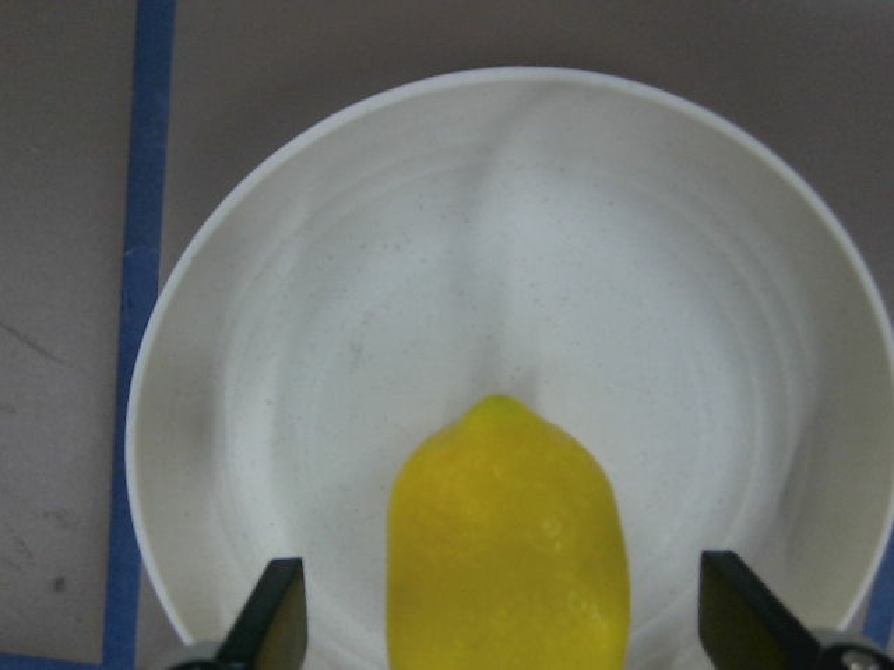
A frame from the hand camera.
**Question:** How far does the camera sit from the yellow lemon? In meters, please.
**Answer:** 0.138

**Question:** Work out whether, in its camera frame, the gripper shifts up or down to point straight at the yellow lemon.
**Answer:** up

